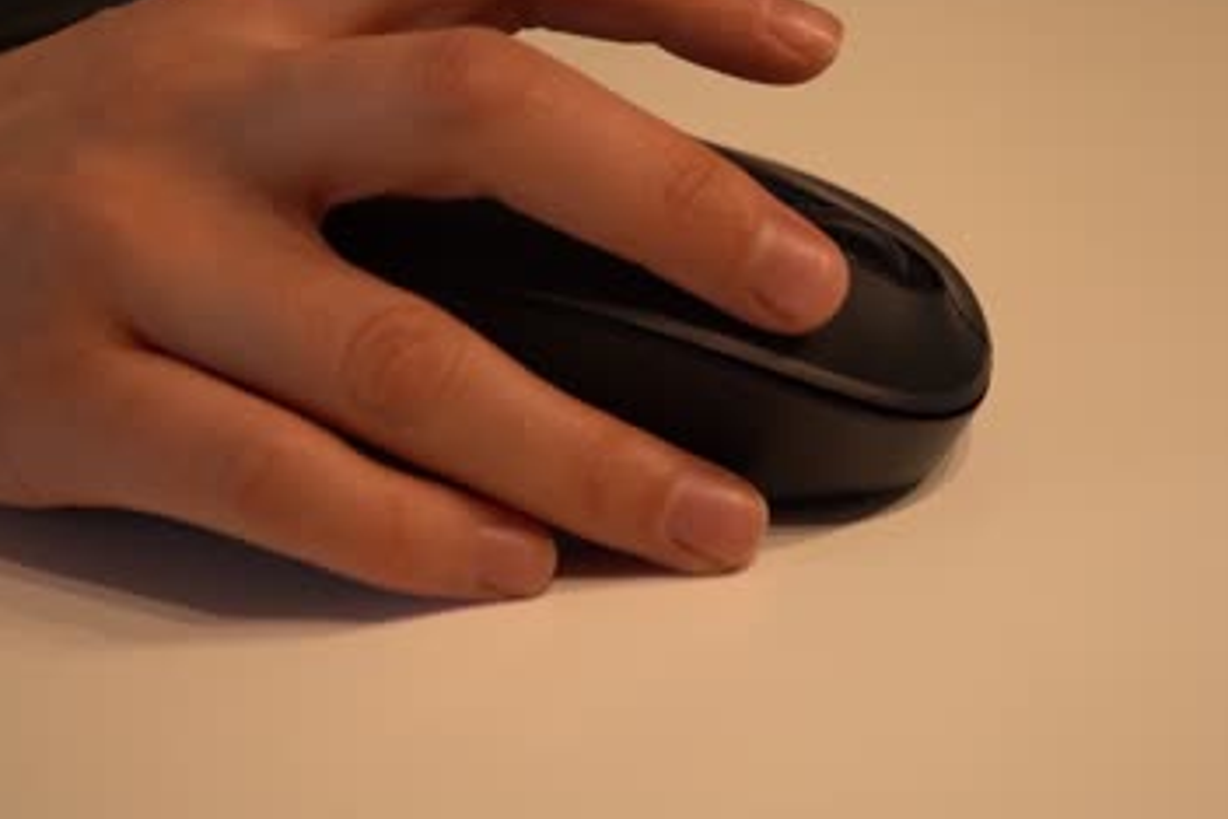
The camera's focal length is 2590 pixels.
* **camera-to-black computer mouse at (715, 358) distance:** 13 inches
